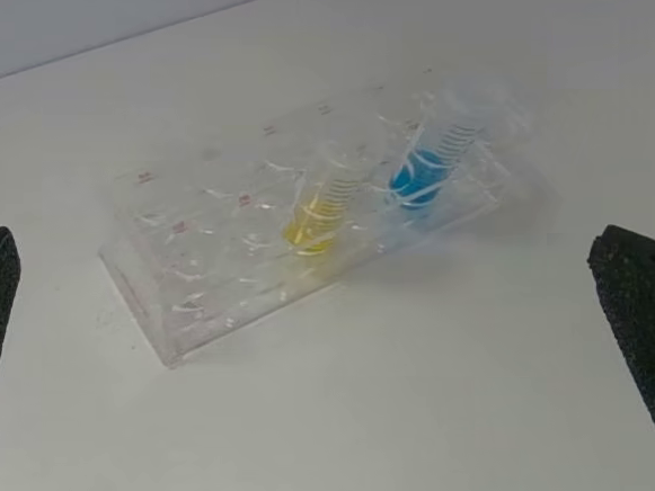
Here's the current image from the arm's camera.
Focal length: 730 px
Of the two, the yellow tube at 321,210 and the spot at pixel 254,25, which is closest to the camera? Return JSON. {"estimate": "yellow tube at 321,210"}
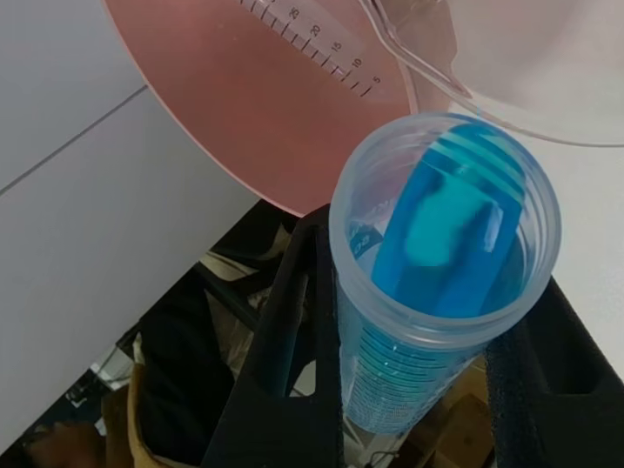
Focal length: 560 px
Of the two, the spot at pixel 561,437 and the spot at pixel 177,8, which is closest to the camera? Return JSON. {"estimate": "spot at pixel 561,437"}
